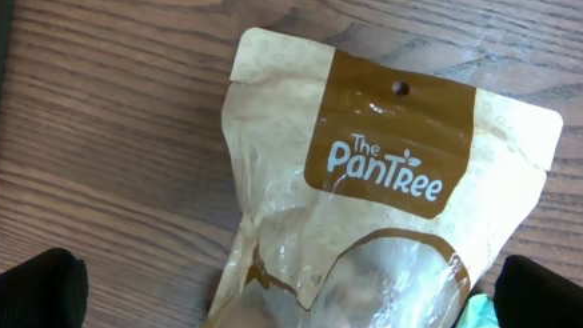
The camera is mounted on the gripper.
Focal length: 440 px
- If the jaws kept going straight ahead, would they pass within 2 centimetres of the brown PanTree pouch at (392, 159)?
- no
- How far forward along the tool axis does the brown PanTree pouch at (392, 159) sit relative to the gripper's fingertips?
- 86 millimetres
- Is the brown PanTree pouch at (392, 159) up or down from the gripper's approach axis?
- down
